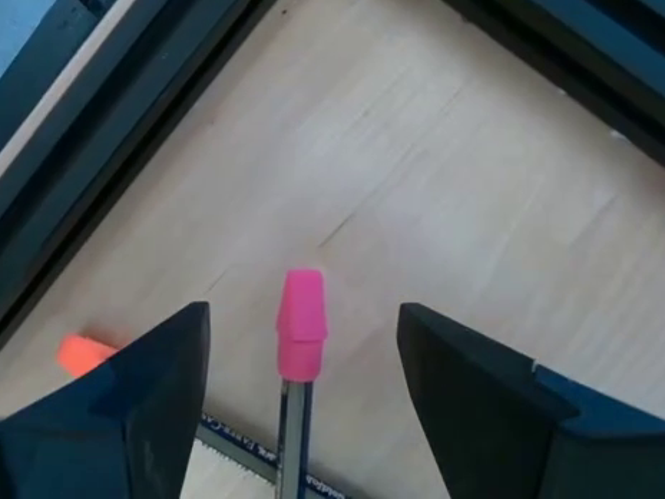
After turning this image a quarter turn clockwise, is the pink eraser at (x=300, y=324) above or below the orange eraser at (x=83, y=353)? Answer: below
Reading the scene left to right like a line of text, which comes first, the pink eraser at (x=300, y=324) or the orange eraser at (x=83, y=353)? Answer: the orange eraser
